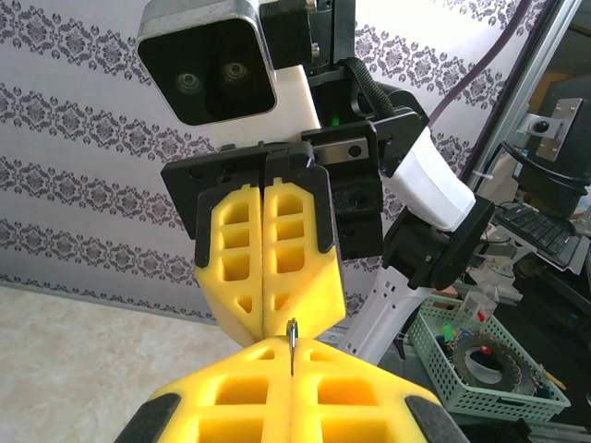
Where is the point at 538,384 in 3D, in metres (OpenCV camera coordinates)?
(0.547, 0.350, 0.786)

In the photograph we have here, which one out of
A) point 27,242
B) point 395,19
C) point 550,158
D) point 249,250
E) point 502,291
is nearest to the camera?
point 249,250

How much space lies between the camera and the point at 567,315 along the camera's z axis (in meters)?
3.262

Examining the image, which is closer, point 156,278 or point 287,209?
point 287,209

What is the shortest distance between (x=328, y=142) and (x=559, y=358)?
3.452 m

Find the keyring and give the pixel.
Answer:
(293, 334)

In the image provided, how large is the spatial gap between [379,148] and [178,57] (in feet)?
0.552

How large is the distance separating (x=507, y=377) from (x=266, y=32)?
2.997 feet

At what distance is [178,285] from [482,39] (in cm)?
78.3

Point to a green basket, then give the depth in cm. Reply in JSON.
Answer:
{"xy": [480, 374], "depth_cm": 79.3}

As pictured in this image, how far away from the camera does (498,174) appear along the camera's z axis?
743 mm

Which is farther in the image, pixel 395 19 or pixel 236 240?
pixel 395 19

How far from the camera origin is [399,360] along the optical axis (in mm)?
843

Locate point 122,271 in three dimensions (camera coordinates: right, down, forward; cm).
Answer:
(-36.7, 10.4, 79.4)

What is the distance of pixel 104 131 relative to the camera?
67.0 cm

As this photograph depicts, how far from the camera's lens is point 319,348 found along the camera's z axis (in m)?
0.083

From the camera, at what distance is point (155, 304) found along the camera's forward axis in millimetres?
834

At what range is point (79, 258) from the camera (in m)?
0.774

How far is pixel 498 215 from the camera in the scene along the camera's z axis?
0.719m
